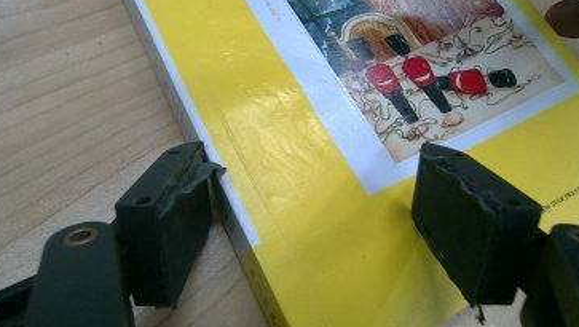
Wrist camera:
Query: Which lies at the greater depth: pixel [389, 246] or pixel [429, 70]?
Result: Pixel [429, 70].
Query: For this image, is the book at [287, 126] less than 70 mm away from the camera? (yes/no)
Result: No.
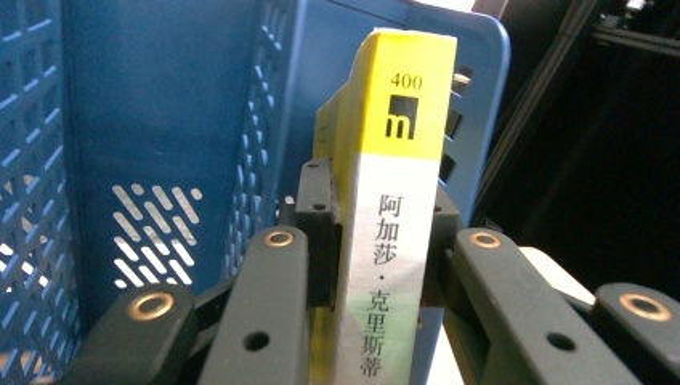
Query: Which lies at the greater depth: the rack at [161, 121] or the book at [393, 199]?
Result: The rack.
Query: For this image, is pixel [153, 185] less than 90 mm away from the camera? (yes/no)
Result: No.
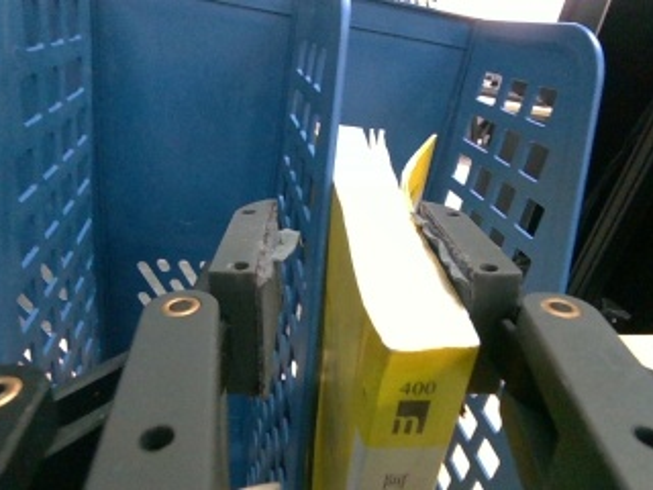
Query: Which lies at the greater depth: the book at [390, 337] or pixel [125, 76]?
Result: Pixel [125, 76].
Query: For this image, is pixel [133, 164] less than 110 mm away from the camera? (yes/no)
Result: No.
